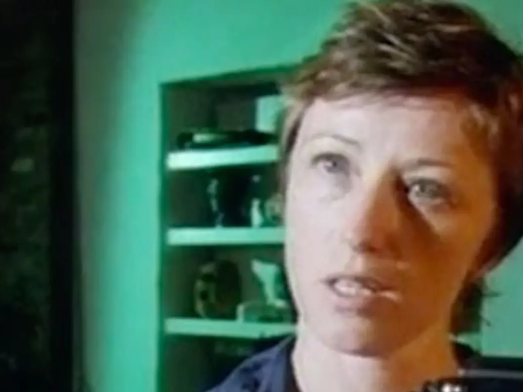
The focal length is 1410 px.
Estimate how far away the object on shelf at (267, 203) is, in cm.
250.2
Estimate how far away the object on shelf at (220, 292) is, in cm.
264.6
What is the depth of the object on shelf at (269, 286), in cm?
251.6
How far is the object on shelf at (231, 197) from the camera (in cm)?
258.2
